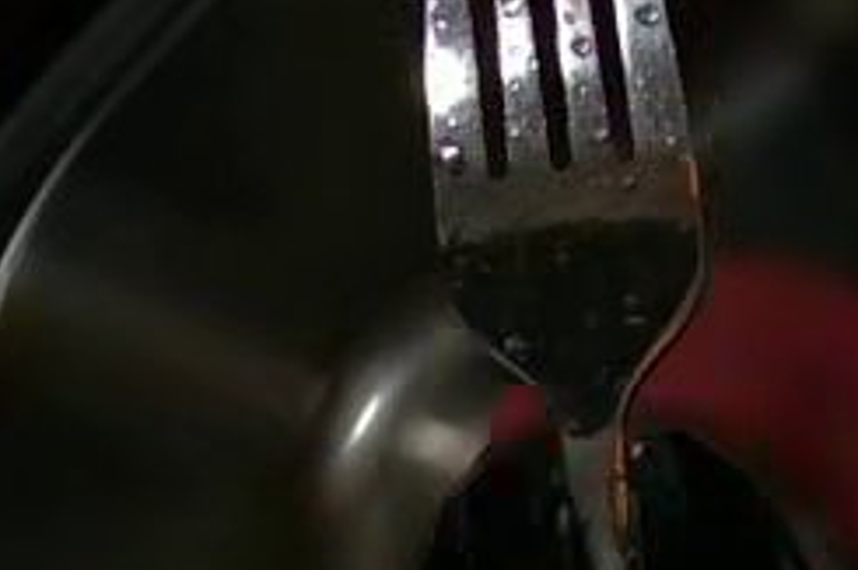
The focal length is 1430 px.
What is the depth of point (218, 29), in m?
0.472
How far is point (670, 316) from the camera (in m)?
0.113
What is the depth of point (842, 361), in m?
0.395
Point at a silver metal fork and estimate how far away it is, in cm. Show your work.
Location: (572, 257)
Endpoints: (449, 267), (703, 240)
Size in pixels = √((703 − 449)² + (267 − 240)²) = 255 px
Real size ≈ 2.2 cm
Distance = focal length × real size / size in pixels = 1430 × 2.2 / 255 = 12.3 cm
